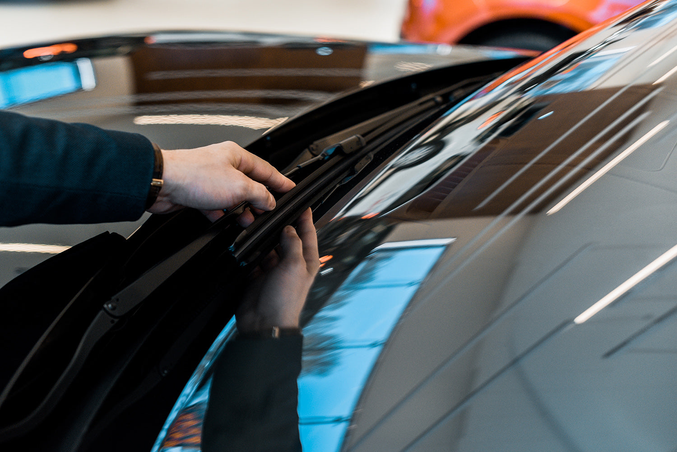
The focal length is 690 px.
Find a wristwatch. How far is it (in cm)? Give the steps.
Pixel: (155, 177)
Edge pixels: (150, 208), (159, 146)
Size in pixels = √((159 − 150)² + (208 − 146)²) = 63 px
Physical size ≈ 6.5 cm
Depth = focal length × physical size / size in pixels = 690 × 6.5 / 63 = 71.2 cm
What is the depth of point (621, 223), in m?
0.611
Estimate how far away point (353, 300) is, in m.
0.619
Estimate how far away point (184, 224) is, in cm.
75.2
